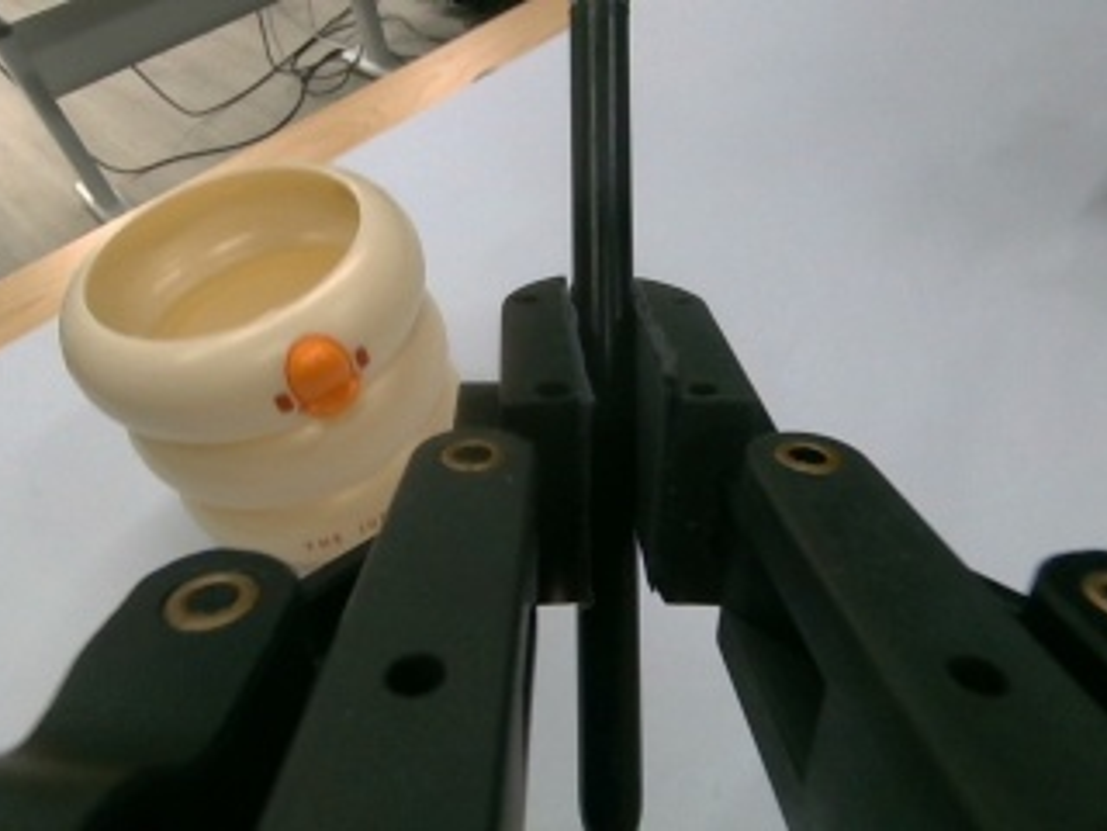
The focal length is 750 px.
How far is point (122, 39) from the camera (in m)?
1.500
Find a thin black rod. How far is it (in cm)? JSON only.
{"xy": [600, 209], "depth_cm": 10.9}
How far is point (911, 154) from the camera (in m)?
0.369
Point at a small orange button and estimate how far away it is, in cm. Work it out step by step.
Pixel: (326, 372)
Edge pixels: (310, 417), (332, 340)
Apparent size = sqrt((332 - 310)**2 + (417 - 340)**2) = 80 px
Physical size ~ 2.1 cm
Distance = focal length * physical size / apparent size = 750 * 2.1 / 80 = 19.7 cm
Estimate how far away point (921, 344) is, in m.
0.288
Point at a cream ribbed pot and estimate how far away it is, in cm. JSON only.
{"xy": [250, 372], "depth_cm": 18.4}
